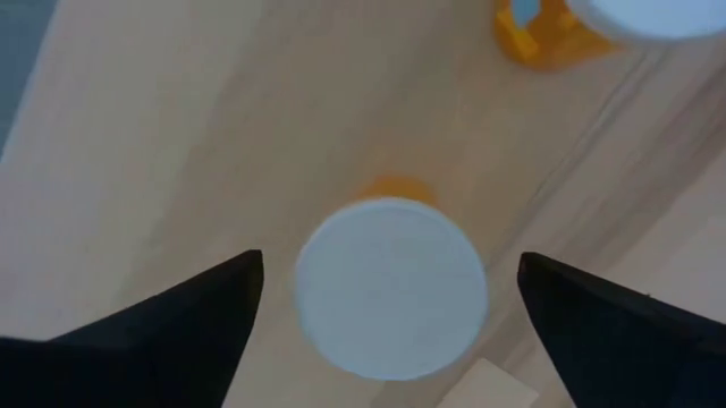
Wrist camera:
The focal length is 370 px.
lateral gap to the orange bottle at (390, 282):
left by 5 mm
